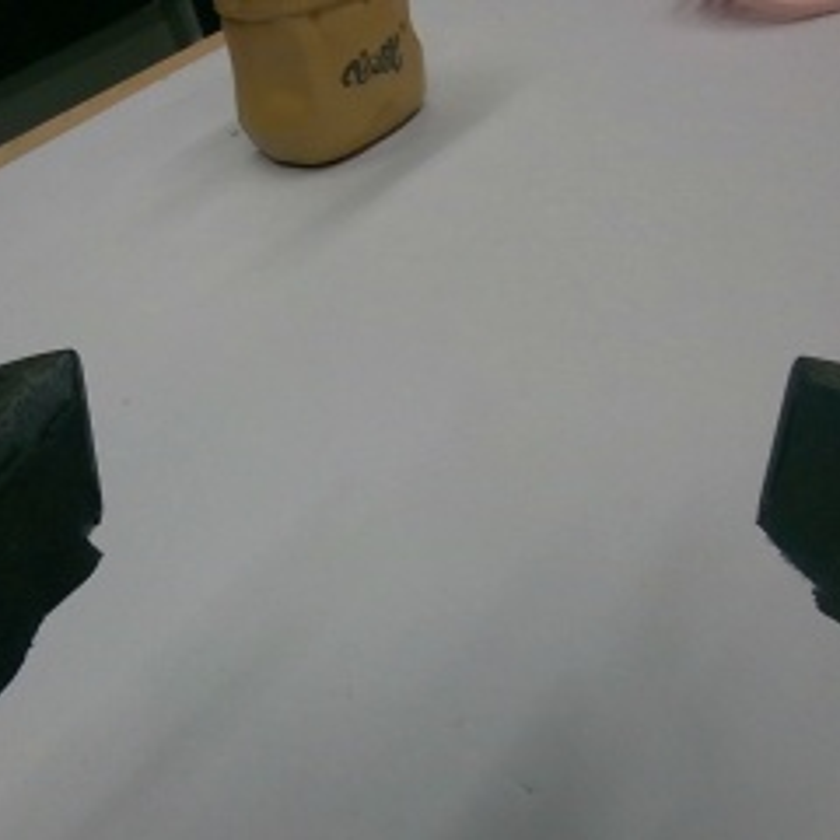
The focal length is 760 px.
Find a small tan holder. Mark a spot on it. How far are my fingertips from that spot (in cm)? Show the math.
Where the fingertips would meet: pixel (446, 433), depth ~ 11.2 cm
Small tan holder: pixel (323, 54), depth ~ 29.1 cm
Ahead = object depth - fingertip depth = 29.1 - 11.2 = 17.9 cm
Right of the fingertips ~ -3.1 cm
Down from the fingertips ~ -14.3 cm
Straight-line distance = sqrt(ahead**2 + right**2 + down**2) = sqrt(17.9**2 + (-3.1)**2 + (-14.3)**2) = 23.1 cm
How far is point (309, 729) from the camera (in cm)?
14.8
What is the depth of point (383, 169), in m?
0.312
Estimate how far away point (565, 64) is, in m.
0.348
